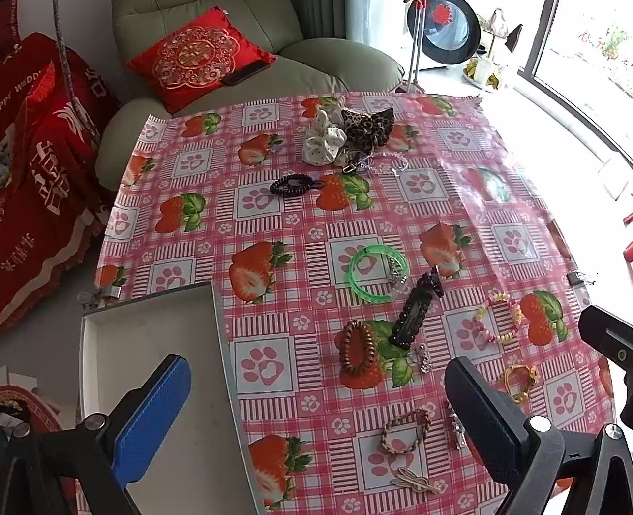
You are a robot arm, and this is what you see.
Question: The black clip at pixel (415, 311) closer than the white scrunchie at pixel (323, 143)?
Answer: Yes.

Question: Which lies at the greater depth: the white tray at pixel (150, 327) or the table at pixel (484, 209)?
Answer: table

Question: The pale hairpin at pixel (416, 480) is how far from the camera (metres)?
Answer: 0.260

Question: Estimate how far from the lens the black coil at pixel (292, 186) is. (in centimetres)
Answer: 46.9

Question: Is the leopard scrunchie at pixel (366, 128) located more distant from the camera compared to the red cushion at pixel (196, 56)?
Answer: No.

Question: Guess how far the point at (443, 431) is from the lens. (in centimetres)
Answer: 28.8

